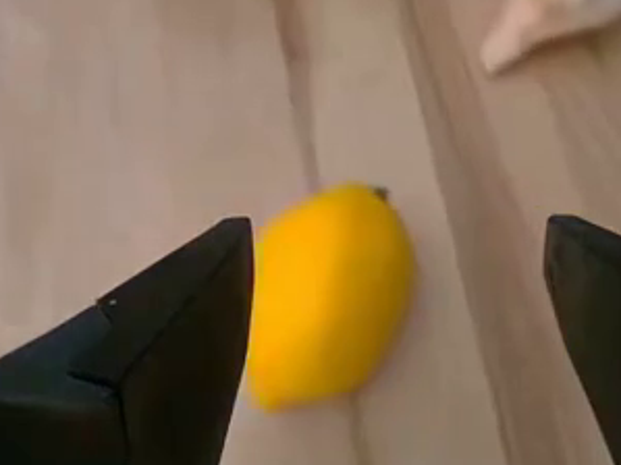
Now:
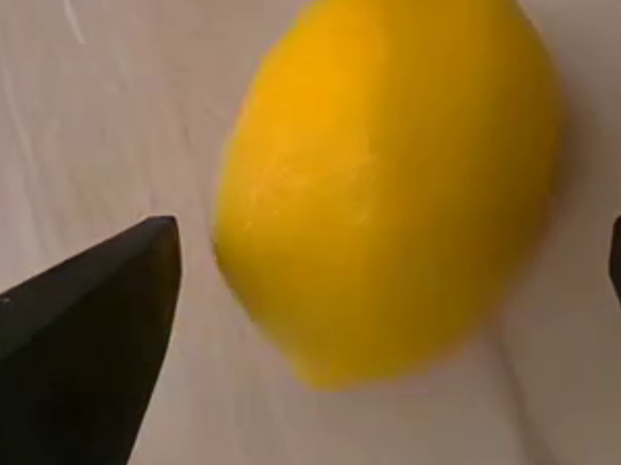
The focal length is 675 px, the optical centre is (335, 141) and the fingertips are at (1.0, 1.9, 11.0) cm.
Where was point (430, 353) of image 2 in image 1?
[326, 399]
